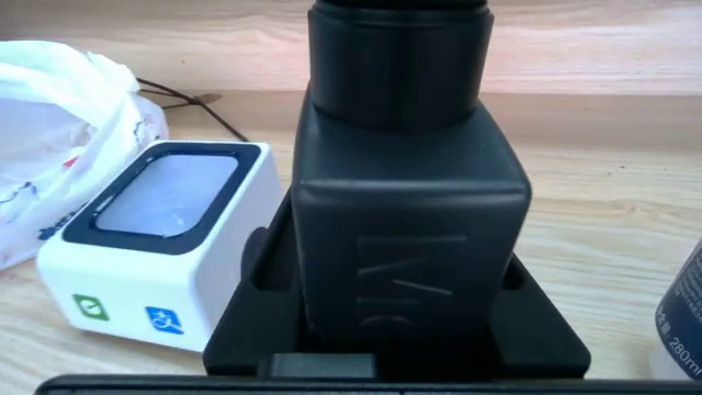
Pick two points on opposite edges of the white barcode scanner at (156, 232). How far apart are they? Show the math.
Actual span ≈ 12.3 cm
Endpoints: (104, 333), (204, 142)
Span in pixels = √((204 - 104)² + (333 - 142)²) = 216 px
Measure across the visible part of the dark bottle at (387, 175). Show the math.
Actual span ≈ 3.7 cm
Endpoints: (293, 175), (524, 175)
Span in pixels = 524 - 293 = 231 px
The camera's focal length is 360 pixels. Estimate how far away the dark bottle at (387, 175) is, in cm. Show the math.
Distance from the camera = focal length · actual span / span in pixels = 360 · 3.7 / 231 = 5.8 cm
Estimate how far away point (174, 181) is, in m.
0.213
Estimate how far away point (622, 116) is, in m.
0.358
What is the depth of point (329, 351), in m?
0.075
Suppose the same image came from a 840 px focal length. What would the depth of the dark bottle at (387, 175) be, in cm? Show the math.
Distance from the camera = focal length · actual span / span in pixels = 840 · 3.7 / 231 = 13.5 cm
